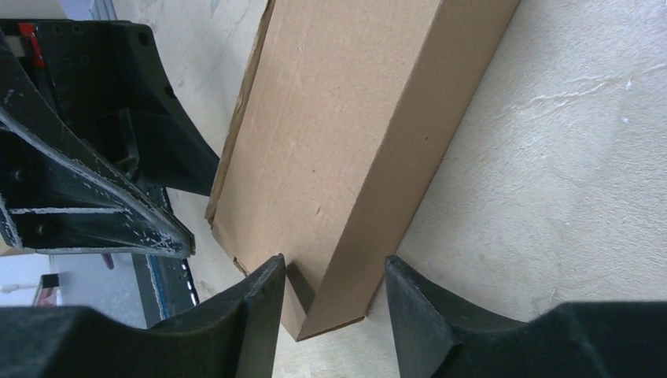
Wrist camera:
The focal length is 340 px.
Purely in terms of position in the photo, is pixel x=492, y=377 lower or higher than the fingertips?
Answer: lower
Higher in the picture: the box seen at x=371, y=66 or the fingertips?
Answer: the box seen at x=371, y=66
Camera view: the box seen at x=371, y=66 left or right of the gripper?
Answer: right
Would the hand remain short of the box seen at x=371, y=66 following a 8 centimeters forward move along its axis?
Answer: no
